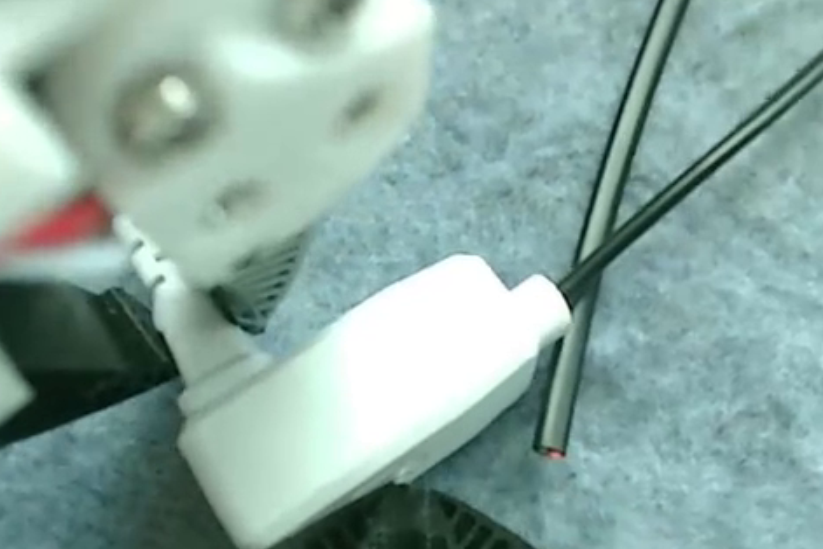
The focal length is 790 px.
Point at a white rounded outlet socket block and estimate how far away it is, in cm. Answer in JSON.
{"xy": [367, 394], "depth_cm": 11.5}
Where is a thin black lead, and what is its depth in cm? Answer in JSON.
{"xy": [755, 121], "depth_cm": 14.2}
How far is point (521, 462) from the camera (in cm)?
13.7
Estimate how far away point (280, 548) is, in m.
0.110
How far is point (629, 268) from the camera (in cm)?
14.1
